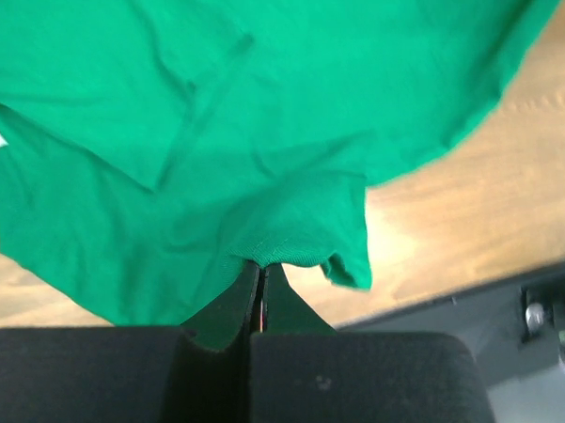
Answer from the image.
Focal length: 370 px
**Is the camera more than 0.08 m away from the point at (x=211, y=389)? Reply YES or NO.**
NO

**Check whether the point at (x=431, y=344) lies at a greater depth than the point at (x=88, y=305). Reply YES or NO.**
NO

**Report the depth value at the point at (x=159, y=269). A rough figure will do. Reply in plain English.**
As far as I can tell, the point at (x=159, y=269) is 0.30 m from the camera.

